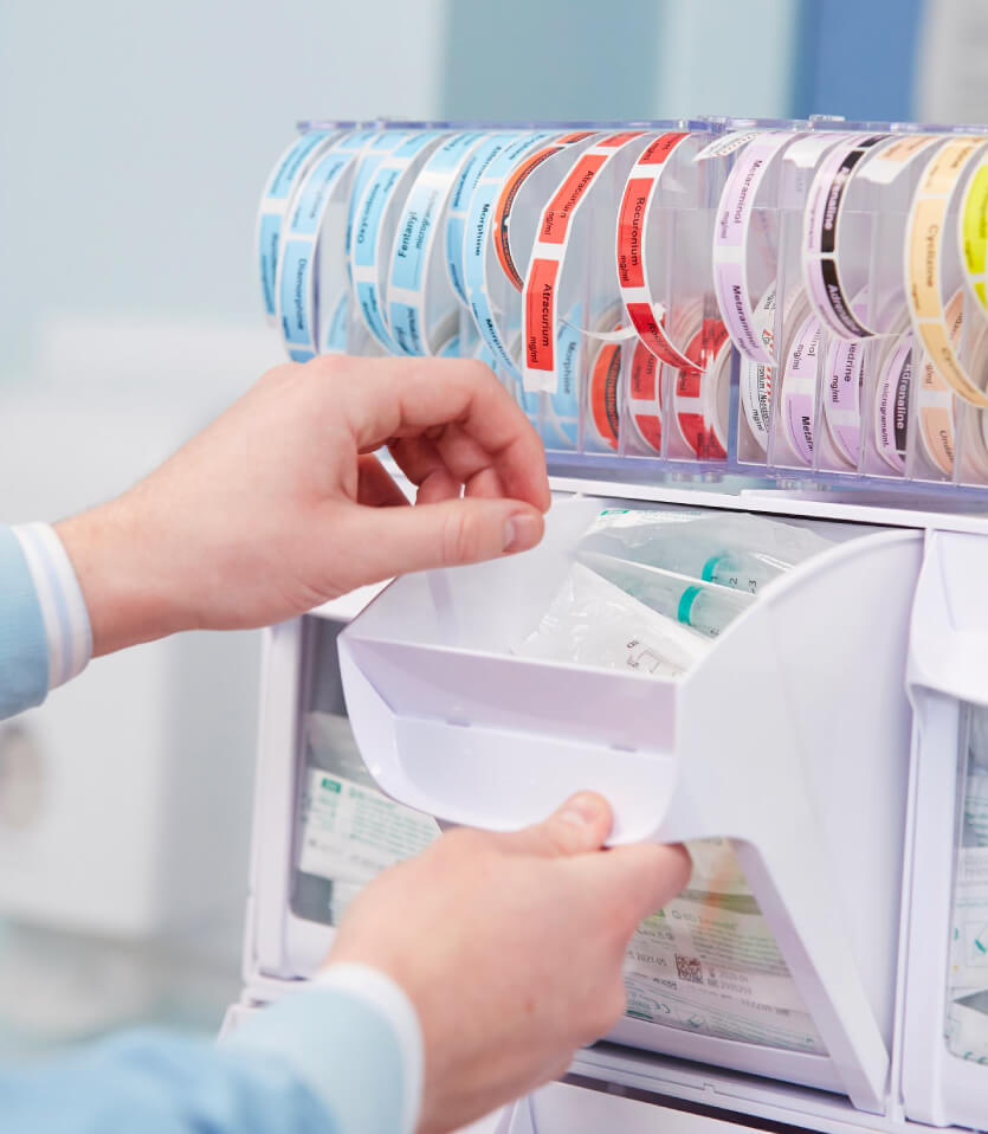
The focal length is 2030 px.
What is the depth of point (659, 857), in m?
0.666
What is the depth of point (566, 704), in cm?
67.7
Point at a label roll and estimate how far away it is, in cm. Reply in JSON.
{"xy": [559, 258], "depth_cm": 79.0}
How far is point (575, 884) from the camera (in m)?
0.645
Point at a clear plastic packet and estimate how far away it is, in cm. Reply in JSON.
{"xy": [705, 545], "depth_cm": 80.2}
